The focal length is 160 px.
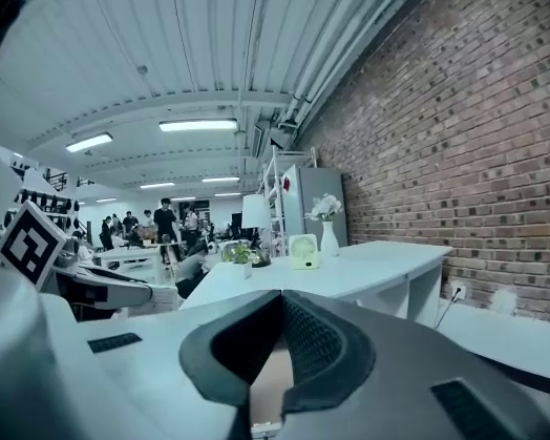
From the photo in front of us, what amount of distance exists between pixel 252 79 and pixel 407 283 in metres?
2.73

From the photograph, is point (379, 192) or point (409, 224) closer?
point (409, 224)

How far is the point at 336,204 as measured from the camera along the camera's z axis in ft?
2.90

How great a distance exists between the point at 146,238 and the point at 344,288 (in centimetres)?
231.7

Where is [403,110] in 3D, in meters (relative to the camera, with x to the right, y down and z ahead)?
(0.943, -0.796, 0.817)

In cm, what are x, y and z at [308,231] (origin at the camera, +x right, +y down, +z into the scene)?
(31.9, 11.3, 151.3)

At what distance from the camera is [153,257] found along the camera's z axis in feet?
4.52

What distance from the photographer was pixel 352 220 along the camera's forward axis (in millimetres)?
1625

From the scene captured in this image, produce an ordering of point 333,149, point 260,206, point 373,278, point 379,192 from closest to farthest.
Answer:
1. point 373,278
2. point 260,206
3. point 379,192
4. point 333,149

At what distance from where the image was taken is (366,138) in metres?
1.25

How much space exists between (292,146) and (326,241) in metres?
2.86

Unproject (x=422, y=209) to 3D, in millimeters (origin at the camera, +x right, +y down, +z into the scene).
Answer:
(1004, -62, 843)

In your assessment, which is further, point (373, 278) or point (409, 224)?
point (409, 224)

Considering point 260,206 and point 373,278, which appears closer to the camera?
point 373,278

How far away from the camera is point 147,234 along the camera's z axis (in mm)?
1778

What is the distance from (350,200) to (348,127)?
31.21 inches

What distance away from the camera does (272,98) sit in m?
2.04

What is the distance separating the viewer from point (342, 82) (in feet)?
4.47

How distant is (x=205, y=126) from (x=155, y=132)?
1.54 m

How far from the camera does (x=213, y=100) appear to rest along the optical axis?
188.3 cm

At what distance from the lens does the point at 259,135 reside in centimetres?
284.4

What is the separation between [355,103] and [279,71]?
118.5 centimetres

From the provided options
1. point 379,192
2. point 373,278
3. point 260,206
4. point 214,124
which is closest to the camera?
point 373,278
